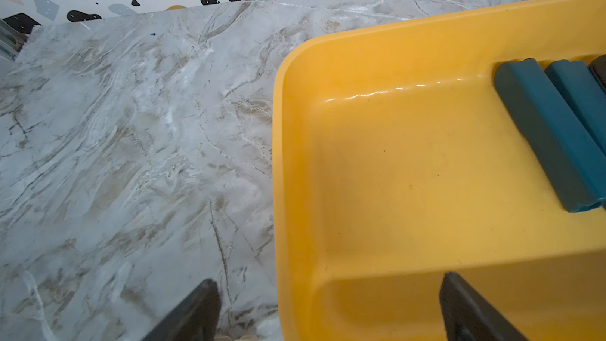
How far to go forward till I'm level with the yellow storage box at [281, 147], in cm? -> 10.0
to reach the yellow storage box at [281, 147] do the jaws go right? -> no
